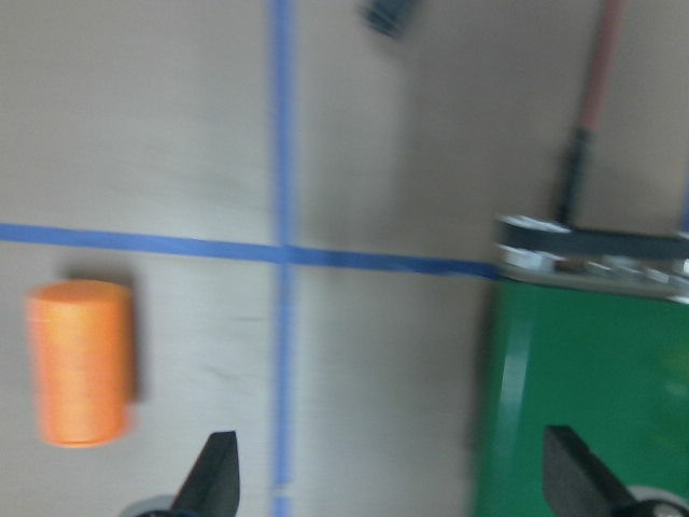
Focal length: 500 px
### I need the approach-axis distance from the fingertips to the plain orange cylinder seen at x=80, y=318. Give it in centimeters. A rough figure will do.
10 cm

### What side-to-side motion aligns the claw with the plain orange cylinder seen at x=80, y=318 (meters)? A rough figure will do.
0.15 m to the left

